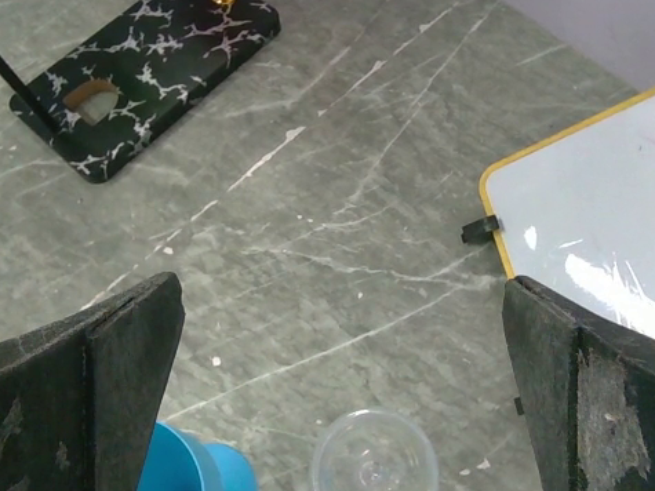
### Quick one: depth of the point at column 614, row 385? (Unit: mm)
~86 mm.

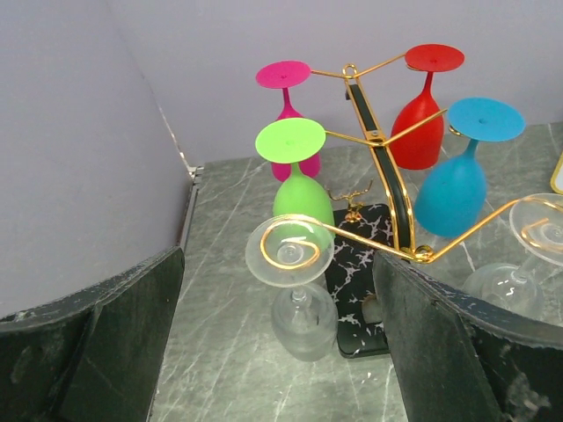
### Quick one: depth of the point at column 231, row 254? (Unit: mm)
~642 mm.

